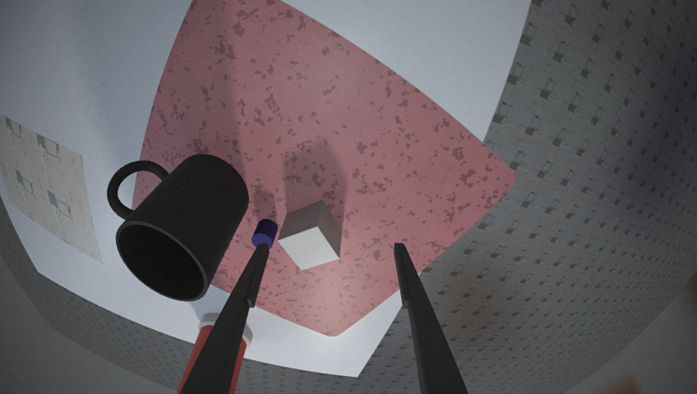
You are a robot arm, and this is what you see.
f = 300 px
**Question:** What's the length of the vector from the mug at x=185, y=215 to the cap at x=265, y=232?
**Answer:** 3.8 in

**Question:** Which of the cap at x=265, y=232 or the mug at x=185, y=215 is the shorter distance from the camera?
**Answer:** The mug

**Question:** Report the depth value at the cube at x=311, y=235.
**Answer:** 9.7 in

